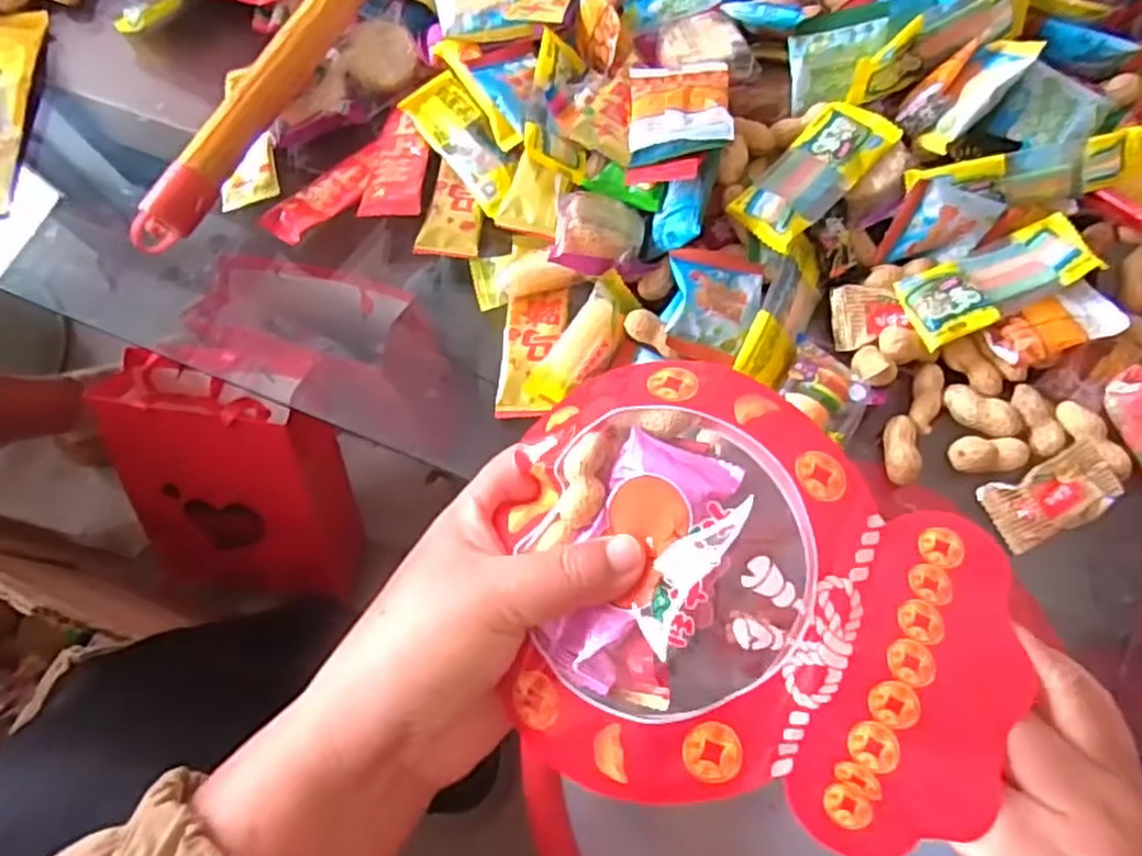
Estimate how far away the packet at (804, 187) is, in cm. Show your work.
Endpoints: (750, 233), (873, 112)
Real size ~ 8.5 cm
Size in pixels = sqrt((873 - 750)**2 + (233 - 112)**2) = 173 px
Focal length ~ 760 px
Depth = focal length * real size / size in pixels = 760 * 8.5 / 173 = 37.3 cm
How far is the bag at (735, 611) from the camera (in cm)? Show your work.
Endpoints: (508, 683), (1039, 683)
Real size ~ 18.7 cm
Size in pixels = 1039 - 508 = 531 px
Depth = focal length * real size / size in pixels = 760 * 18.7 / 531 = 26.8 cm
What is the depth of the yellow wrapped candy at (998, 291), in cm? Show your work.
Endpoints: (907, 321), (1086, 242)
Real size ~ 9.2 cm
Size in pixels = sqrt((1086 - 907)**2 + (321 - 242)**2) = 196 px
Depth = focal length * real size / size in pixels = 760 * 9.2 / 196 = 35.7 cm
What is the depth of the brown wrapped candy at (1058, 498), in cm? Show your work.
Endpoints: (982, 509), (1114, 447)
Real size ~ 6.5 cm
Size in pixels = sqrt((1114 - 982)**2 + (509 - 447)**2) = 146 px
Depth = focal length * real size / size in pixels = 760 * 6.5 / 146 = 33.8 cm
